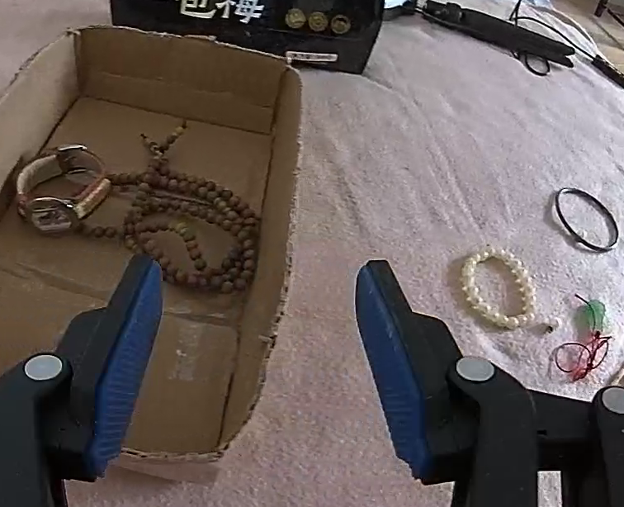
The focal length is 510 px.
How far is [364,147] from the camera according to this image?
384mm

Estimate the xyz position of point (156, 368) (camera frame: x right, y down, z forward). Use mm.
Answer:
(-74, 59, 239)

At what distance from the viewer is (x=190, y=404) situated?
23.4 cm

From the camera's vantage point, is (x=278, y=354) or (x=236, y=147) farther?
(x=236, y=147)

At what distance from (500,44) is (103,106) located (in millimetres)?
469

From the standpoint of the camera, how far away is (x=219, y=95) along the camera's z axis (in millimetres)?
342

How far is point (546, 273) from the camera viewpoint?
0.35 meters

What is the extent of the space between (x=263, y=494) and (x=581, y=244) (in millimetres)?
304

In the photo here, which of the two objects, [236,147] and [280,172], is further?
[236,147]

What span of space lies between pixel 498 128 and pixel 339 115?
0.525ft

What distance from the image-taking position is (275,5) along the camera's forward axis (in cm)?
38.7

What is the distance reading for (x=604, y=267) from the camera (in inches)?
14.29

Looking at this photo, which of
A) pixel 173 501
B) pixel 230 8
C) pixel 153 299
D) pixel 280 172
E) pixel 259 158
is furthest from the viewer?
pixel 230 8

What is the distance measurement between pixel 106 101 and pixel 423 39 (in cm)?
35.6

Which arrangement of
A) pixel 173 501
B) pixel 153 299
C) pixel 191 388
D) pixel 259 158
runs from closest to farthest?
pixel 153 299, pixel 173 501, pixel 191 388, pixel 259 158

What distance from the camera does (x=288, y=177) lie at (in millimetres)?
270

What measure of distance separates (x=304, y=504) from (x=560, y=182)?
0.34 m

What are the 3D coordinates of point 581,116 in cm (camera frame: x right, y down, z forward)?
(30.9, -13.7, 50.4)

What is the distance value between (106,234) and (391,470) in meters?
0.20

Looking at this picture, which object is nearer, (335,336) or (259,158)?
(335,336)

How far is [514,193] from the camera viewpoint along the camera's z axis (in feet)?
1.29

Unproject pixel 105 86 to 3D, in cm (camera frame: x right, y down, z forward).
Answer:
(-15.1, -11.8, 33.4)

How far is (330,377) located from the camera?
10.52 inches
